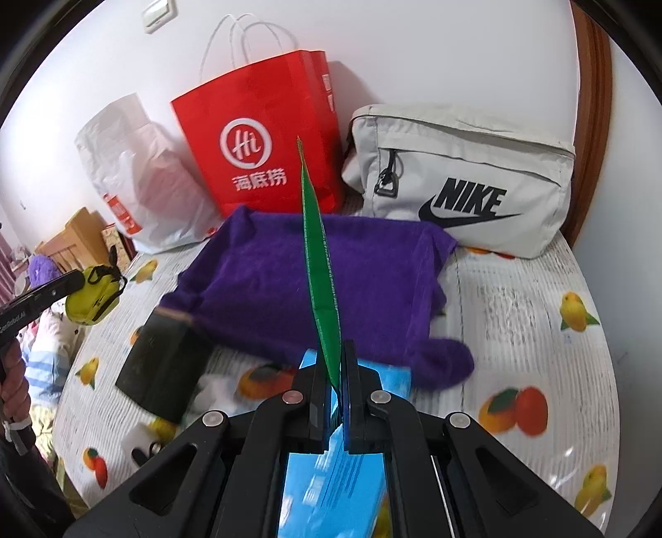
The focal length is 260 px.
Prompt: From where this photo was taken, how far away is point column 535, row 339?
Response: 22.0 cm

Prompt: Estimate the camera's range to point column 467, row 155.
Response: 25.7 cm

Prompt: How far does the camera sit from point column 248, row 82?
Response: 24.9 cm

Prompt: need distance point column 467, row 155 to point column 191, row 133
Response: 40.8 cm

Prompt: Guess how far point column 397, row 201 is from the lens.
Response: 31.9 cm

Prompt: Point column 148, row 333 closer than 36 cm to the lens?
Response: Yes

